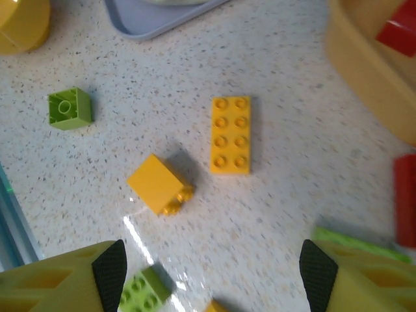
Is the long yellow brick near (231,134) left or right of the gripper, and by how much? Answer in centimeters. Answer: right 1.6 centimeters
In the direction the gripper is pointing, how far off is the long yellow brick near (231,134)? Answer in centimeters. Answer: 12.3 centimeters
